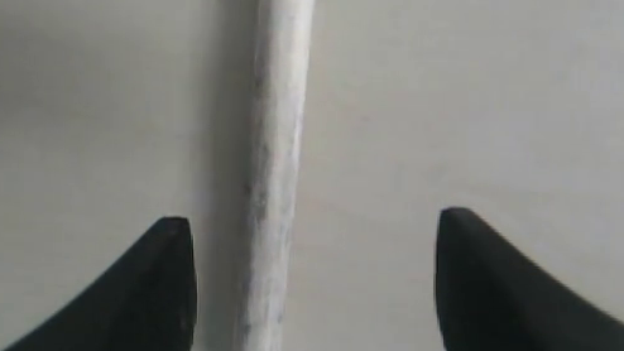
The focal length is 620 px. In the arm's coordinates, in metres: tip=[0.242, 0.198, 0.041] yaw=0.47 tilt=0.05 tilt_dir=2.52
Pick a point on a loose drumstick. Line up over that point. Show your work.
Loose drumstick: pixel (276, 99)
Spot straight below the gripper: (312, 145)
Gap right in the image ~ -0.012 m
Gap up in the image ~ 0.013 m
Image right, in the arm's axes = (cos(yaw), sin(yaw)) = (cos(0.47), sin(0.47)) = (0.892, 0.453)
Image up, in the arm's axes = (-sin(yaw), cos(yaw)) = (-0.453, 0.892)
Move = gap right * image right + gap up * image up = -0.012 * (0.892, 0.453) + 0.013 * (-0.453, 0.892) = (-0.017, 0.006) m
New position = tip + move = (0.242, 0.198) + (-0.017, 0.006) = (0.225, 0.204) m
Distance to move = sqrt((-0.017)**2 + 0.006**2) = 0.018 m
Lined up before moving (within 0.02 m)? 0.018 < 0.02, so yes
